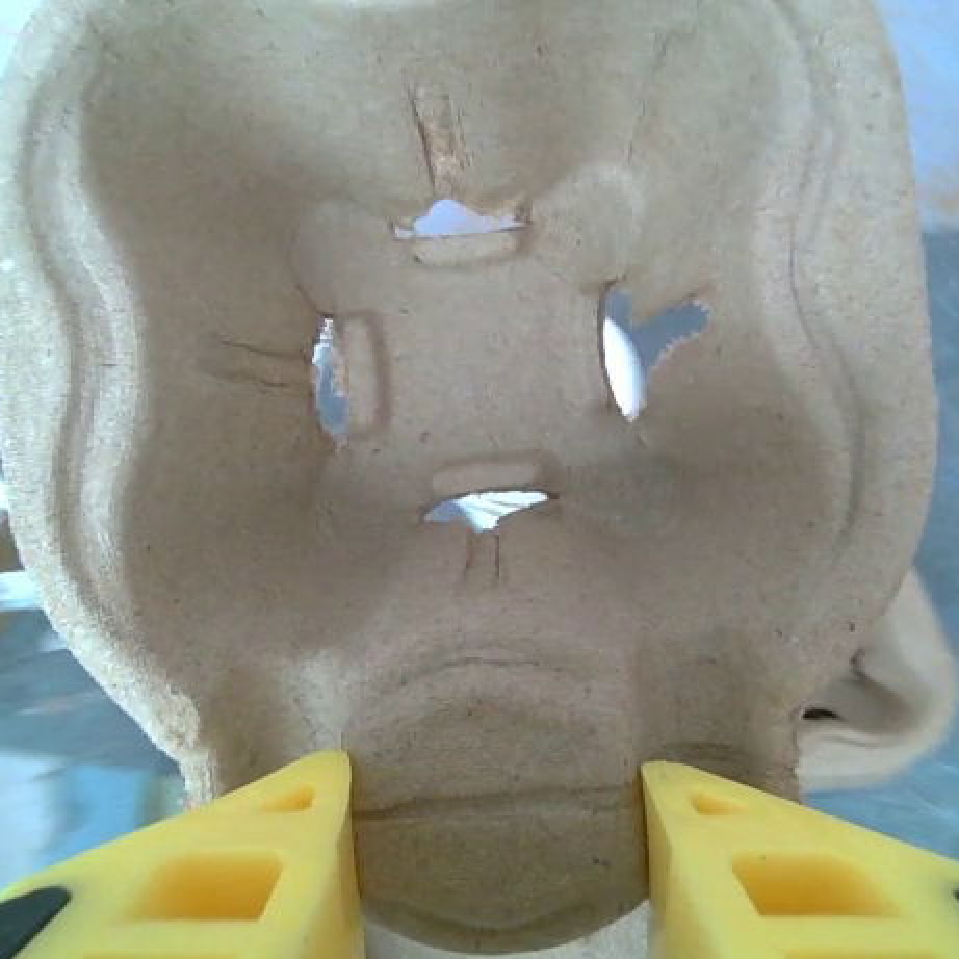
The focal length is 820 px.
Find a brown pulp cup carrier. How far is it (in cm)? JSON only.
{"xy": [460, 417], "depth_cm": 12.4}
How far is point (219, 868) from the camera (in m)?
0.071
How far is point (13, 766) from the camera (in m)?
0.508
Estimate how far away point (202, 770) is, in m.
0.093
